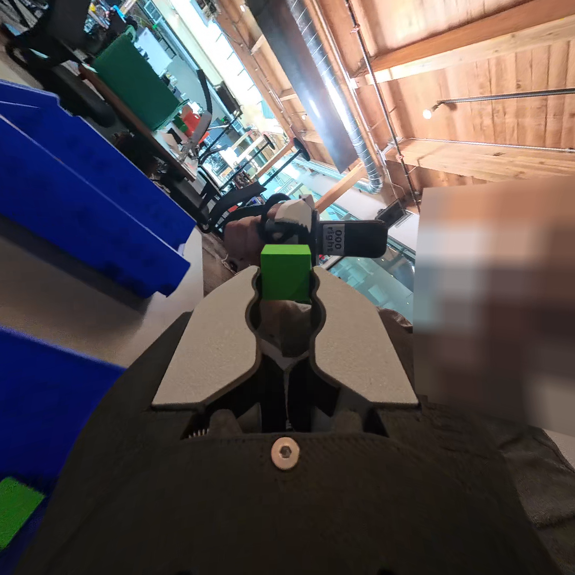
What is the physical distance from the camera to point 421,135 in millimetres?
3682

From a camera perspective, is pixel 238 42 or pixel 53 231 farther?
pixel 238 42

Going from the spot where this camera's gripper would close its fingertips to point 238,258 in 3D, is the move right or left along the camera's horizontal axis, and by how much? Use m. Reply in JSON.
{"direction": "left", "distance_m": 0.061}

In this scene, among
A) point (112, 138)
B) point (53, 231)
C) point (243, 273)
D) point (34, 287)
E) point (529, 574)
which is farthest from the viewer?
point (112, 138)

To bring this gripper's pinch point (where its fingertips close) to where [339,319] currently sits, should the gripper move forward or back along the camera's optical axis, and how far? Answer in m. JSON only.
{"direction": "back", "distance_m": 0.054}

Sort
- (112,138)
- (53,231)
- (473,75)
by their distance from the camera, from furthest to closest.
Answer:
(473,75), (112,138), (53,231)

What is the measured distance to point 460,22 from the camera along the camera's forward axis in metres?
2.297

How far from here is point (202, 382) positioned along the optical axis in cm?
6.8

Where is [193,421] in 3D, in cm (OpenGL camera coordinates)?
(-2.3, -3.3, -6.0)

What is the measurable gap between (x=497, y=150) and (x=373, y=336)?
12.905ft

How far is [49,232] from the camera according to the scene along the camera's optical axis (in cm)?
30.6

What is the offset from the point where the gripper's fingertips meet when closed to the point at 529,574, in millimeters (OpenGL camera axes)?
(38, -54, 106)

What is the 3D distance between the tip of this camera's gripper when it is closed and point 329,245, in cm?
18.8

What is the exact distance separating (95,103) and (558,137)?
3964 millimetres

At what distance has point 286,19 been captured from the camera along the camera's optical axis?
319.7cm

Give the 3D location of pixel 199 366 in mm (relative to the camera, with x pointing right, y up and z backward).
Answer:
(-27, -24, -72)

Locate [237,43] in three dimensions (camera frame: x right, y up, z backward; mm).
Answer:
(-1031, 5044, -4988)

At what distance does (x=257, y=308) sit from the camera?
10.2cm

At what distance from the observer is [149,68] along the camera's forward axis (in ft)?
4.670

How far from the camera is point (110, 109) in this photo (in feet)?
6.121

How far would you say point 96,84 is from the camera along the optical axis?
1327 millimetres

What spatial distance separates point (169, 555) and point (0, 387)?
173mm

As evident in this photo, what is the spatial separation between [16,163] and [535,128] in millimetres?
3735

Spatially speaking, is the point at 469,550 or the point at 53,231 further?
the point at 53,231

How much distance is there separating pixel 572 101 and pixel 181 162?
321.1 cm

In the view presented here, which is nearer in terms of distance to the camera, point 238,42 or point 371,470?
point 371,470
